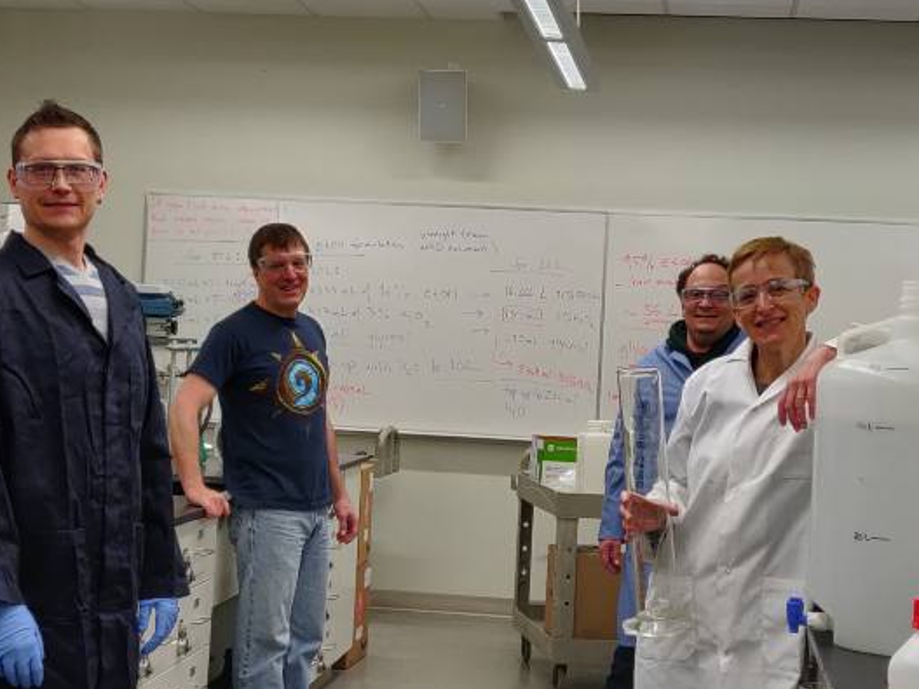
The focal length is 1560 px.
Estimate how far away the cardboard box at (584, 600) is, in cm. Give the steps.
Edge pixels: (583, 545), (584, 641)
Actual size ≈ 34.6 cm
Apparent size = √((584 − 583)² + (641 − 545)²) = 96 px
Depth = focal length × actual size ÷ apparent size = 1560 × 34.6 ÷ 96 = 562.2 cm
